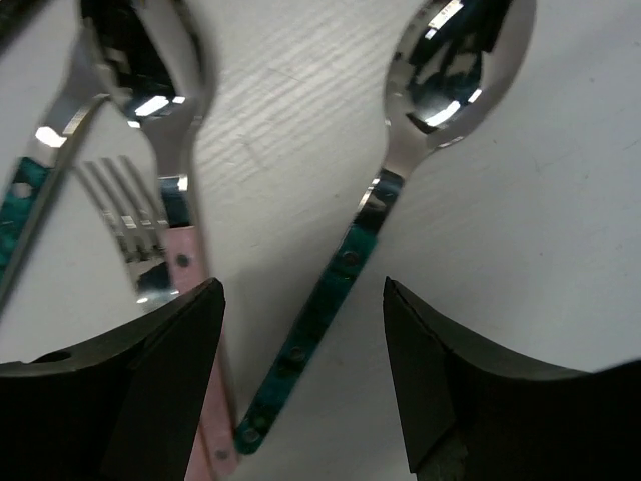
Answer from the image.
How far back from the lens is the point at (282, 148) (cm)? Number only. 15.5
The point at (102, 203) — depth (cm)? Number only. 16.1
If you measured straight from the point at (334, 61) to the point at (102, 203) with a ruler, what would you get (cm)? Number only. 10.9
